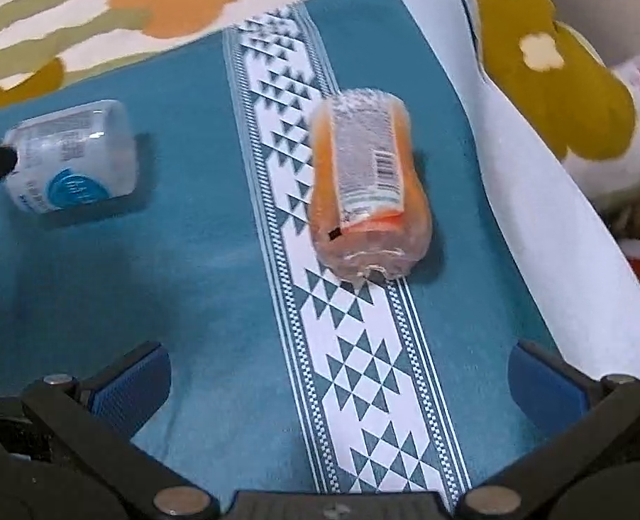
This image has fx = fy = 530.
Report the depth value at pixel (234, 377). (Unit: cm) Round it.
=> About 26 centimeters.
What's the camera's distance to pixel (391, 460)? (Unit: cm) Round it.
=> About 23 centimeters.
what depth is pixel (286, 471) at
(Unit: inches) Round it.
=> About 9 inches.
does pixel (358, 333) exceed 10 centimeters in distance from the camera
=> Yes.
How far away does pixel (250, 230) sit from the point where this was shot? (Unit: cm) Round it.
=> About 30 centimeters.
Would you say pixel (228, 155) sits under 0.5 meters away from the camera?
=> Yes.
